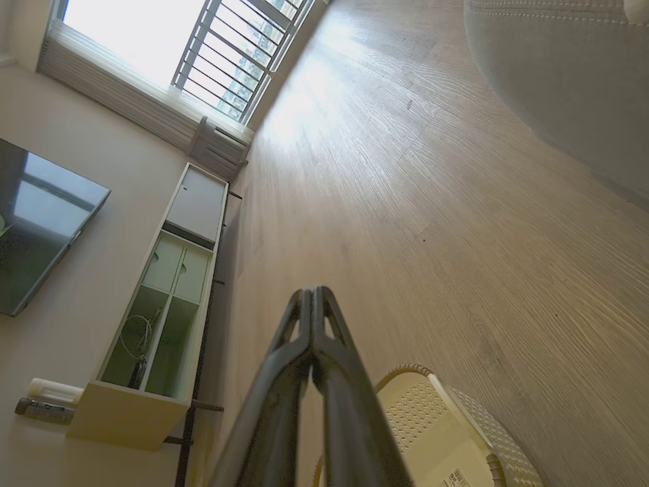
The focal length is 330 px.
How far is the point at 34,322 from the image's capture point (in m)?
1.417

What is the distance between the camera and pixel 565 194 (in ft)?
1.780

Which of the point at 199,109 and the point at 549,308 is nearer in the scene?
the point at 549,308

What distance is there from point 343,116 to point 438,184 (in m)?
0.887

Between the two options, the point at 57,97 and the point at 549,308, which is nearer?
the point at 549,308

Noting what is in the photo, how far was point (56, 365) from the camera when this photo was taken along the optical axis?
1.350 m

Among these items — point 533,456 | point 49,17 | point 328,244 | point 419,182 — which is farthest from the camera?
point 49,17

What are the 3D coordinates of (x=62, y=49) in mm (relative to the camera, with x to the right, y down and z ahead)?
(-2332, -1735, 2786)

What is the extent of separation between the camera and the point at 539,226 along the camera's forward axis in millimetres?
558

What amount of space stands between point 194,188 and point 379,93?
5.276 ft

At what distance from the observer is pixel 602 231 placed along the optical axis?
478 mm

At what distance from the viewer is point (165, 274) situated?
1.635 m

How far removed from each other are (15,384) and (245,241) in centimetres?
128.6

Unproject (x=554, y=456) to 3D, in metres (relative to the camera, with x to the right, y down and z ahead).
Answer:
(0.288, 0.267, 0.418)

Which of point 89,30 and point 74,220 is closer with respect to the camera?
point 74,220

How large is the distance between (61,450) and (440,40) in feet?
6.419

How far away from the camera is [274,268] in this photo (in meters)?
1.503

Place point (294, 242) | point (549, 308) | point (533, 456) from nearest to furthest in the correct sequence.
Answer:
1. point (533, 456)
2. point (549, 308)
3. point (294, 242)

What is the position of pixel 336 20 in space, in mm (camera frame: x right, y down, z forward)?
(89, -1675, 2484)

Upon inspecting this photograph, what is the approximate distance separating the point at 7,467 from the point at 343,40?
2.572 meters

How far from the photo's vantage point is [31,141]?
2.218 m

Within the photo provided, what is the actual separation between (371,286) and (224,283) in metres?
1.510

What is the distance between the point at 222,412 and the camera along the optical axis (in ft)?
4.438
